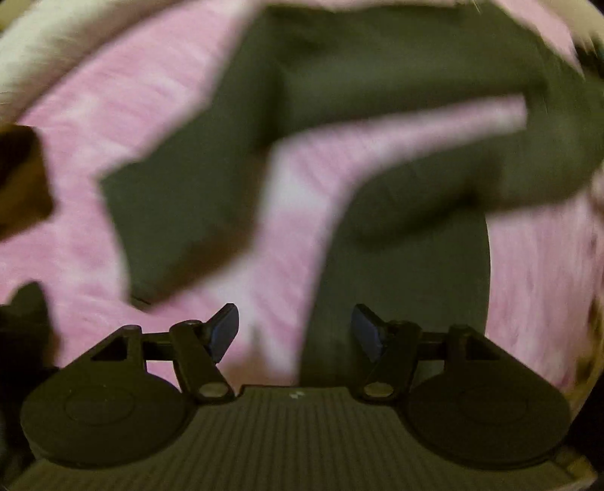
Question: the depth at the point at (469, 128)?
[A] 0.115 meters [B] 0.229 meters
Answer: B

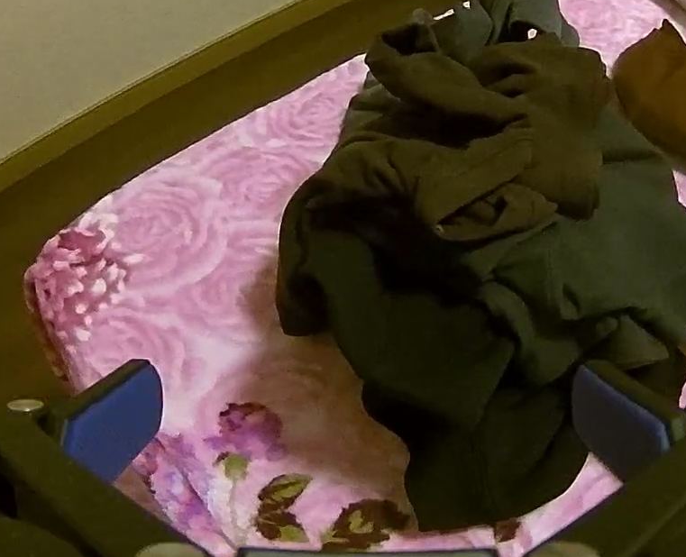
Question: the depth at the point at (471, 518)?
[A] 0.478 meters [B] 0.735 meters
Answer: A

